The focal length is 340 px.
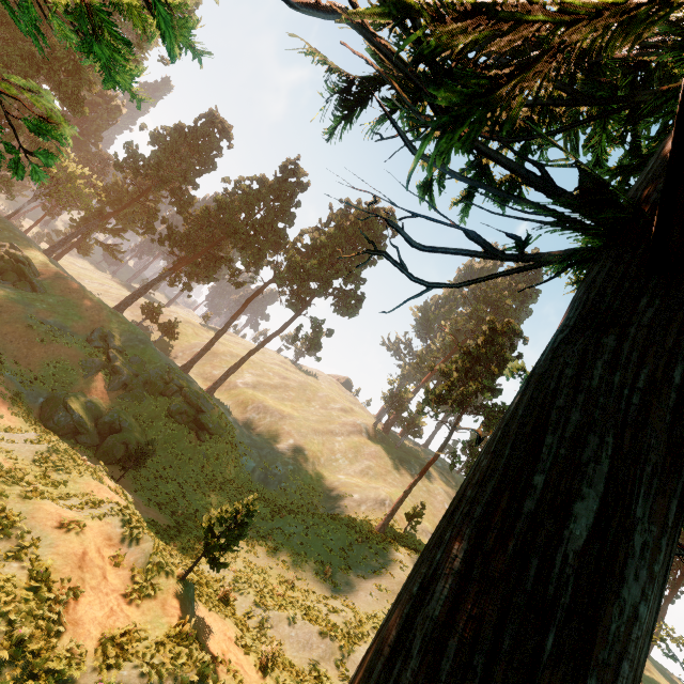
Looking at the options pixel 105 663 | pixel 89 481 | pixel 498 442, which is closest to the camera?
pixel 498 442

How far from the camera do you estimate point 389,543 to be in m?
28.2

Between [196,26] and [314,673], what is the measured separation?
19.0 m

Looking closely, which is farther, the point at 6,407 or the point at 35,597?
the point at 6,407

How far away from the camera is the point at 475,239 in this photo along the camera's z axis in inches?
202

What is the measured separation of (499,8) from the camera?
7.76ft

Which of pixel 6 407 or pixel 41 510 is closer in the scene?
pixel 41 510

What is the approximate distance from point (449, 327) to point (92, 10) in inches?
3051

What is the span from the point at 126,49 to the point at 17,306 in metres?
37.5

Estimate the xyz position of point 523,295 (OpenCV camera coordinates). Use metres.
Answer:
(36.02, -9.24, 68.00)

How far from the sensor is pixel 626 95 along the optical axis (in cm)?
529

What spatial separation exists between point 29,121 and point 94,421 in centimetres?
3007

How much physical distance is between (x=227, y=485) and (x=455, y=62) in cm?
3386

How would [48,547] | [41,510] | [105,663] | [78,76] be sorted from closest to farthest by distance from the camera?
[105,663]
[48,547]
[41,510]
[78,76]

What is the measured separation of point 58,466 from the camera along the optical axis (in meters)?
15.5

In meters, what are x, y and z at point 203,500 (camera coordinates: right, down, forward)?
(-11.08, 12.71, 27.39)

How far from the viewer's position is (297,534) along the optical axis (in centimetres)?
2609

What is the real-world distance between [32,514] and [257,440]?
29882 millimetres

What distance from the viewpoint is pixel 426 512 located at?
42250 millimetres

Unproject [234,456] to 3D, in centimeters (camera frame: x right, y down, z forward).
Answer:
(-1065, 1139, 3391)

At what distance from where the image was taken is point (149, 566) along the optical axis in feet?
38.8

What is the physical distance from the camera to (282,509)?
30.5 meters

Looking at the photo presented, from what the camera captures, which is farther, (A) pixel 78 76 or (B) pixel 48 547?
(A) pixel 78 76
